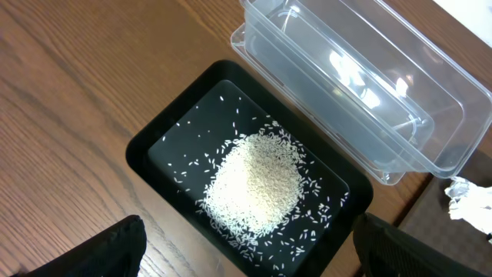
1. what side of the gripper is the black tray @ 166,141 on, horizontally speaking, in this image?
Left
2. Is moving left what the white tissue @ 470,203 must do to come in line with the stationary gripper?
Yes
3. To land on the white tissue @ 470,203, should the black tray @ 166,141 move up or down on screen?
Down
